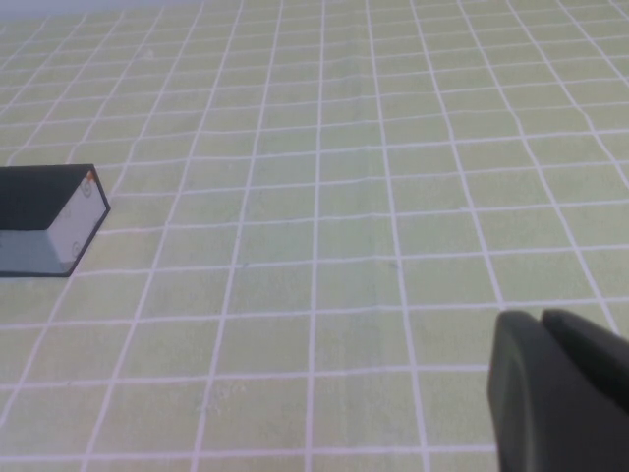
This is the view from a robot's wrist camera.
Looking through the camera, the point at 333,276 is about 34 cm away.
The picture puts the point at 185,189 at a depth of 43 cm.
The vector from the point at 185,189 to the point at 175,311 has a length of 12 cm.
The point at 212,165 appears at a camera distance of 45 cm.
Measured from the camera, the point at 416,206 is 39 cm away.
